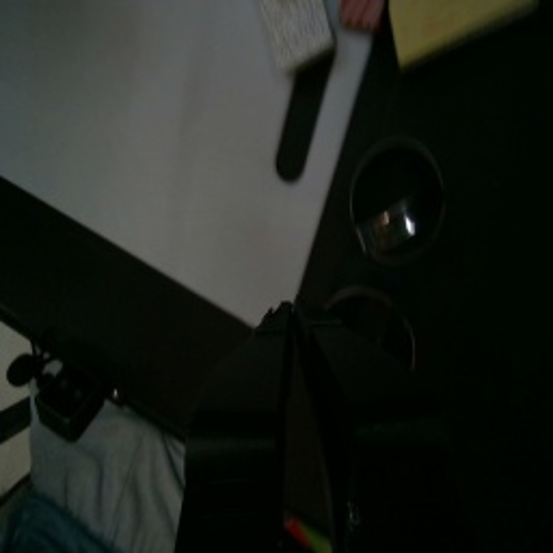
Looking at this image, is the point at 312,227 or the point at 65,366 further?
the point at 65,366

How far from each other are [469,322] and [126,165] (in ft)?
0.943

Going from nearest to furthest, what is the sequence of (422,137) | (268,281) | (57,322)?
(422,137) < (268,281) < (57,322)

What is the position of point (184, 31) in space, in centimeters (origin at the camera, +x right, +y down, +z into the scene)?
(-6.7, -13.7, 24.8)

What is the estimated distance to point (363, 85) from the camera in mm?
230

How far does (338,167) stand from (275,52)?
0.073 m

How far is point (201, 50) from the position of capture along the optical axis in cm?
24.9

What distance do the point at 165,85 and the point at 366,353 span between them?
238 millimetres

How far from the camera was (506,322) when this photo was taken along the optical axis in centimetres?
23.6

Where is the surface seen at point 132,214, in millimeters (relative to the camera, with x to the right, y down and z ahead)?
(-128, -43, 302)

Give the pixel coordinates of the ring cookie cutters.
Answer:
(398,206)

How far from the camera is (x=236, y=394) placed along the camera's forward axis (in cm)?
8.0

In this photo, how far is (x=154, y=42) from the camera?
255 mm

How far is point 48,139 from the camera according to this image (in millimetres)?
304

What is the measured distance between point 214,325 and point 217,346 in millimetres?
16

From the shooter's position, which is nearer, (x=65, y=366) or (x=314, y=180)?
(x=314, y=180)

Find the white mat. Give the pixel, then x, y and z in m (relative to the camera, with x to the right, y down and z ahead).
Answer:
(152, 130), at (-0.100, -0.090, 0.274)

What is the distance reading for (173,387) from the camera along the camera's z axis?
1.097 ft

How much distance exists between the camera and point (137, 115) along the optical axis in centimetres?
27.3
